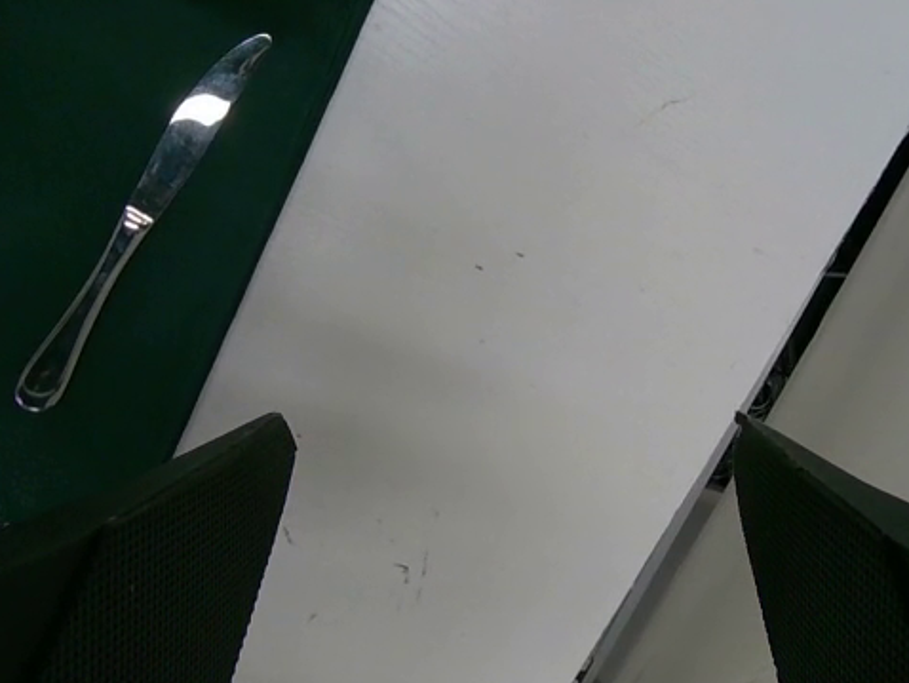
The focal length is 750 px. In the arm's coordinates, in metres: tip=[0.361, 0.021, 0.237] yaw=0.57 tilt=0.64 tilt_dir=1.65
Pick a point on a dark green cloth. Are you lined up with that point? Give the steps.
Dark green cloth: at (88, 6)
Where the gripper would land if it went straight down: (372, 233)
Gap right in the picture ≈ -0.102 m
Gap up in the picture ≈ 0.094 m
Picture right, in the arm's axes = (cos(yaw), sin(yaw)) = (cos(0.57), sin(0.57)) = (0.842, 0.540)
Picture up, in the arm's axes = (-sin(yaw), cos(yaw)) = (-0.540, 0.842)
Move = gap right * picture right + gap up * picture up = -0.102 * (0.842, 0.540) + 0.094 * (-0.540, 0.842) = (-0.137, 0.024) m
Target = tip + move = (0.361, 0.021) + (-0.137, 0.024) = (0.224, 0.045) m
Distance to move = sqrt((-0.137)^2 + 0.024^2) = 0.139 m
Lined up (within 0.02 m)? 0.139 >= 0.02, so no
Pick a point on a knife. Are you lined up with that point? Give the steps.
Knife: at (196, 118)
Where the gripper would land if it went straight down: (372, 233)
Gap right in the picture ≈ -0.069 m
Gap up in the picture ≈ 0.053 m
Picture right, in the arm's axes = (cos(yaw), sin(yaw)) = (cos(0.57), sin(0.57)) = (0.842, 0.540)
Picture up, in the arm's axes = (-sin(yaw), cos(yaw)) = (-0.540, 0.842)
Move = gap right * picture right + gap up * picture up = -0.069 * (0.842, 0.540) + 0.053 * (-0.540, 0.842) = (-0.087, 0.007) m
Target = tip + move = (0.361, 0.021) + (-0.087, 0.007) = (0.274, 0.028) m
Distance to move = sqrt((-0.087)^2 + 0.007^2) = 0.087 m
Lined up (within 0.02 m)? 0.087 >= 0.02, so no
